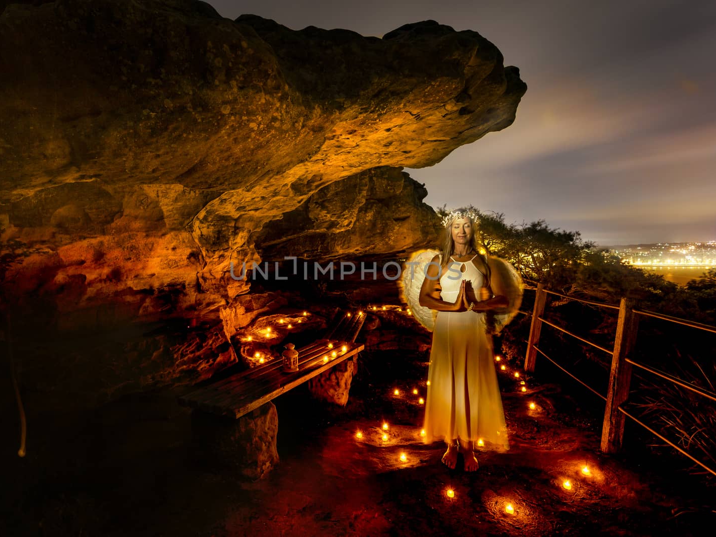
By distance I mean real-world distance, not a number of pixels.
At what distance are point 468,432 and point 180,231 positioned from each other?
4.43 metres

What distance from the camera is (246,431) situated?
3.57 meters

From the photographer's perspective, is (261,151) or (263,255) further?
(263,255)

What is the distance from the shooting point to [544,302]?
6290 millimetres

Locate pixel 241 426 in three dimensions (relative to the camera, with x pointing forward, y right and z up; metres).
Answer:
(3.57, -1.30, -1.74)

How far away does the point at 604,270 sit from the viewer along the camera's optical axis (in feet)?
32.0

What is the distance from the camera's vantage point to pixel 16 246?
10.2 ft

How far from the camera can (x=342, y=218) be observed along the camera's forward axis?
6.40 meters

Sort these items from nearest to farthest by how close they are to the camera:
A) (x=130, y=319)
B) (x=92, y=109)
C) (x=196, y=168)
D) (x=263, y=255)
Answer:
(x=92, y=109), (x=196, y=168), (x=130, y=319), (x=263, y=255)

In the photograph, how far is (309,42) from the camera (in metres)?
2.97

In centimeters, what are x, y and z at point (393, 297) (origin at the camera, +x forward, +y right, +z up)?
(890, 94, -78)

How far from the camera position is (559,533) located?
2.95 m

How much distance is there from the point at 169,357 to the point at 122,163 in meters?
2.62

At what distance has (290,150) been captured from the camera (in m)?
3.18

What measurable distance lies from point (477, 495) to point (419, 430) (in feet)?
5.85

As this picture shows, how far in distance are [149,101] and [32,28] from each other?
64 cm

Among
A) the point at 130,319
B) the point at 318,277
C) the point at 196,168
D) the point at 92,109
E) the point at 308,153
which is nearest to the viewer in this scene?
the point at 92,109

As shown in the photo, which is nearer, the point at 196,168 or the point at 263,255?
the point at 196,168

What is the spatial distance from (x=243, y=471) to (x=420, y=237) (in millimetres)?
5986

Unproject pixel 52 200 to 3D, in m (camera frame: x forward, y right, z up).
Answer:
(3.22, -3.13, 0.70)

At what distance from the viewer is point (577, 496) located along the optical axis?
3.34 m

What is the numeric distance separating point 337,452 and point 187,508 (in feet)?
6.14

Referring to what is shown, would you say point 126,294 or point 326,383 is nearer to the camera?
point 126,294
